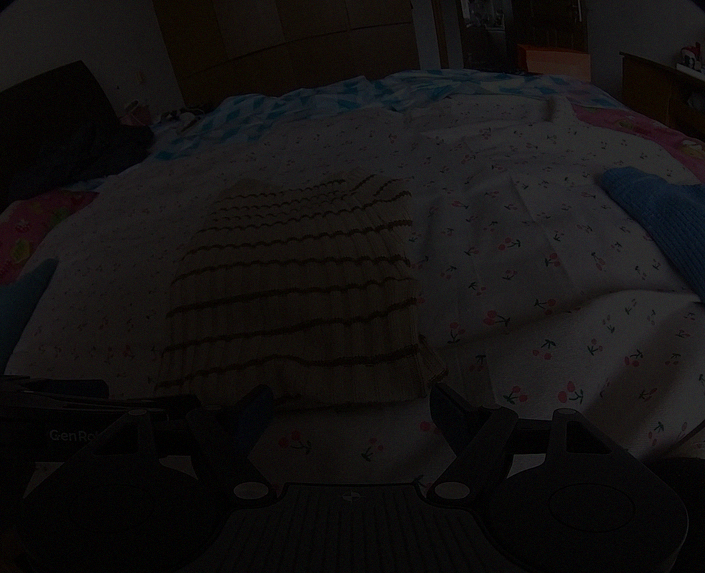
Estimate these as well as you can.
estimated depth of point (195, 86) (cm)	199.0
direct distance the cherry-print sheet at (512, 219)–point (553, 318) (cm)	12.2
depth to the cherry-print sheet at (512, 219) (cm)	27.0
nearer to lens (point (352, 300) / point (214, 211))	point (352, 300)
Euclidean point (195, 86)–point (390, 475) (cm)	267.1
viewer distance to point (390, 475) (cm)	15.3
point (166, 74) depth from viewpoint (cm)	181.6
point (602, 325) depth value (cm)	16.6
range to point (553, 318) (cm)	17.7
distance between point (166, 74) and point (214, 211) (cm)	238.5
